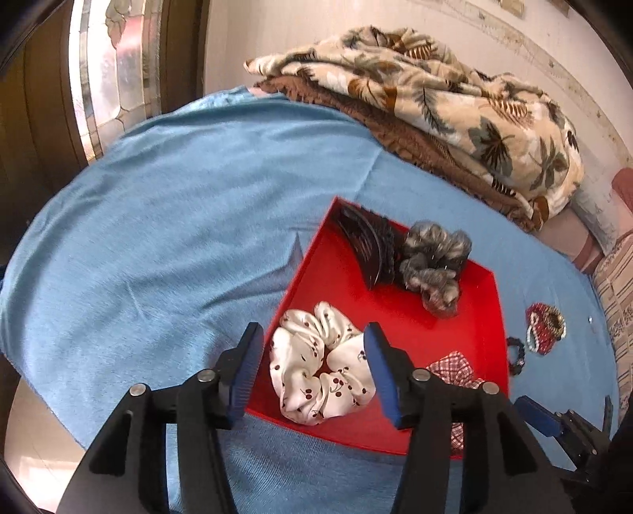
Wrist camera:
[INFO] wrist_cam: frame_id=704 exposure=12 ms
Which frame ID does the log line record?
The log line records frame ID 704.

At what distance from the camera does the red tray at [467, 316] appear, in centimeters? Round it. Spell it out.
Twenty-four centimetres

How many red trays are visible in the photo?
There is one red tray.

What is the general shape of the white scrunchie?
A gathered ring

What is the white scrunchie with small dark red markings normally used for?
Tying back hair

